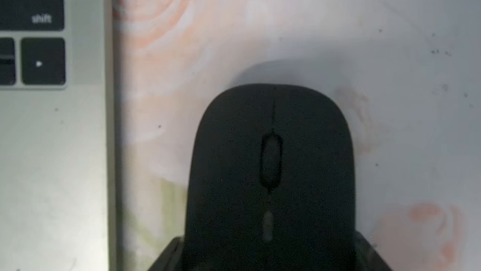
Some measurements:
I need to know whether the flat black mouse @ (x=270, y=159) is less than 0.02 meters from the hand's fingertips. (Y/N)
N

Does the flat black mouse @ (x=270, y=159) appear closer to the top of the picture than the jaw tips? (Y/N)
Y

